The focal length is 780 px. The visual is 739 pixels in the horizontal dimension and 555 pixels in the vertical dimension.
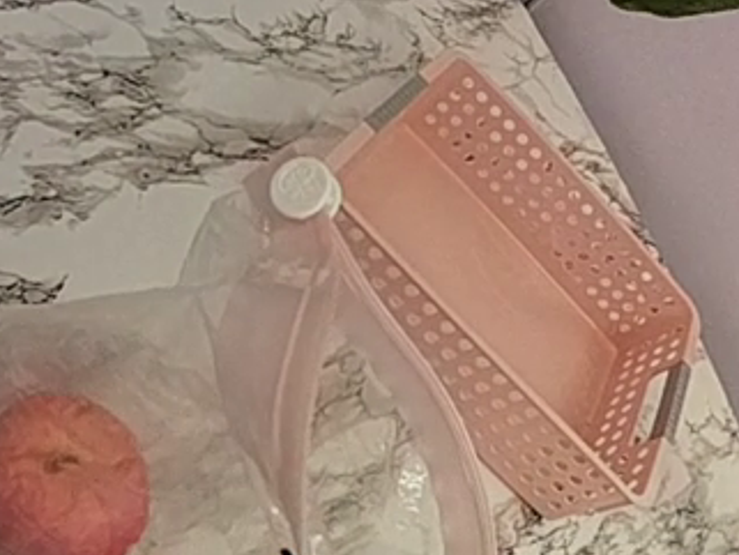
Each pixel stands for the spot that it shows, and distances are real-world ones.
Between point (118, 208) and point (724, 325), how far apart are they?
2.029ft

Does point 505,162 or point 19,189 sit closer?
point 19,189

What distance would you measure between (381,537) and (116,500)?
7.91 inches

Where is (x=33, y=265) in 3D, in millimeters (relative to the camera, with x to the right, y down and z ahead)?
(-179, -4, 390)

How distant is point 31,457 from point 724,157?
2.348 ft

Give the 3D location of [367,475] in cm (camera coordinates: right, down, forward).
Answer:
(0.0, 10.8, 41.8)

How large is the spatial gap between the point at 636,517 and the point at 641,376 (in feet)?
0.365

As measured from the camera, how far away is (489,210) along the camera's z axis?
2.051 ft

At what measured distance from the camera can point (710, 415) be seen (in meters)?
0.697

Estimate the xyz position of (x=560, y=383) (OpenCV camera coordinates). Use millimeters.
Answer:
(146, 82, 584)

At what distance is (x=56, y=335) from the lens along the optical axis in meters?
0.368

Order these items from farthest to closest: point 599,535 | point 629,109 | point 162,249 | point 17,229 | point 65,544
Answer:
1. point 629,109
2. point 599,535
3. point 162,249
4. point 17,229
5. point 65,544

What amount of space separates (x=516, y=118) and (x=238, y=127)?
0.210 meters

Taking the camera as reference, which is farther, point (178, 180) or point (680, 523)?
point (680, 523)

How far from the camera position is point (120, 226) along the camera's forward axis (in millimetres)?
432

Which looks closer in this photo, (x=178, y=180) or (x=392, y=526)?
(x=392, y=526)

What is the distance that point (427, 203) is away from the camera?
1.923 feet

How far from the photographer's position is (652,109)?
0.793 metres

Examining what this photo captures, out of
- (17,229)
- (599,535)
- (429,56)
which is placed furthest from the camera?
(429,56)

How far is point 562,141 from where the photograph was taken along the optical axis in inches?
29.72

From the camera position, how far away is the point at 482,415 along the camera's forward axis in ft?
1.571

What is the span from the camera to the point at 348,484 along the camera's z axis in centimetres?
41.1

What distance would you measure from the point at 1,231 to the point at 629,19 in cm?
68.7
